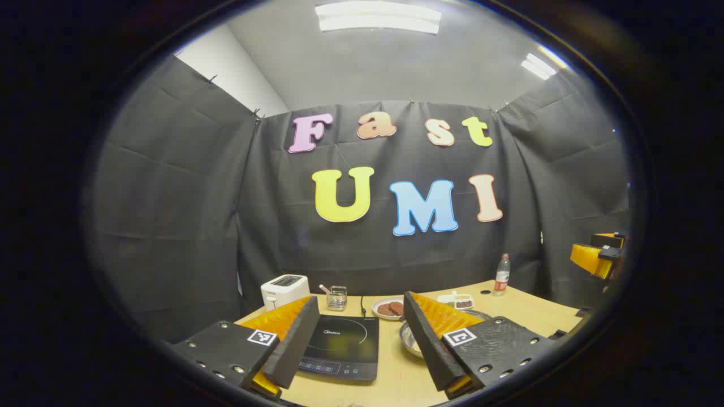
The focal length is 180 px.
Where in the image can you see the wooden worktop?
(526,308)

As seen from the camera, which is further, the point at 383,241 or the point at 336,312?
the point at 383,241

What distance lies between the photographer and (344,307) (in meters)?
0.70

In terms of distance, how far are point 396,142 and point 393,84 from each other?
1870 mm

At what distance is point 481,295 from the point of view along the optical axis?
0.62m

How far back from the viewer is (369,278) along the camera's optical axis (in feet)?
2.98

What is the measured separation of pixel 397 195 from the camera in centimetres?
98.1

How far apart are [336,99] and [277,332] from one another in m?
3.14

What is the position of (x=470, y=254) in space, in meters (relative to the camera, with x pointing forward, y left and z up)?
(0.884, -0.634, -0.316)

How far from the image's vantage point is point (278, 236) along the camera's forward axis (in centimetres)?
96.0

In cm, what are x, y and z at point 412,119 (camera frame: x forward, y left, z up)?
(111.7, -36.1, 70.8)

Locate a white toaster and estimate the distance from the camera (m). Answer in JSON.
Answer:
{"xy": [285, 290], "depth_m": 0.559}

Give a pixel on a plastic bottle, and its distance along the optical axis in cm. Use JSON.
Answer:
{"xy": [501, 275], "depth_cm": 56.2}

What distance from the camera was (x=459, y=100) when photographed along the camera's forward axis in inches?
82.16

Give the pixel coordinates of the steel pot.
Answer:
(409,340)

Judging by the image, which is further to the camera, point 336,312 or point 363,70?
point 363,70

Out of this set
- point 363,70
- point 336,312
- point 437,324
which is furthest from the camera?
point 363,70

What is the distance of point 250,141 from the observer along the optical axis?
1139mm

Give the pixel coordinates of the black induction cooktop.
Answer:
[341,345]

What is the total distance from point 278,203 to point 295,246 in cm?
30.7

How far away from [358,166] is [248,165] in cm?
77.4

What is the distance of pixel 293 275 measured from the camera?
2.504 feet
